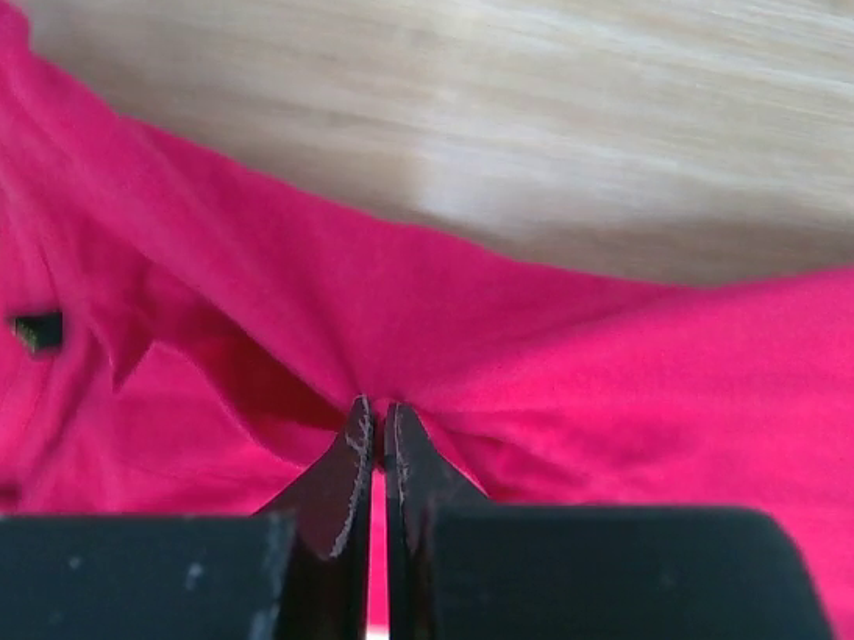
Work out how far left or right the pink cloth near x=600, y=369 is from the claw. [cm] It comes to 7.2 cm to the right.
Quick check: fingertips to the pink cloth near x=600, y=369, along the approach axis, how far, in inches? Around 1.7 in forward.
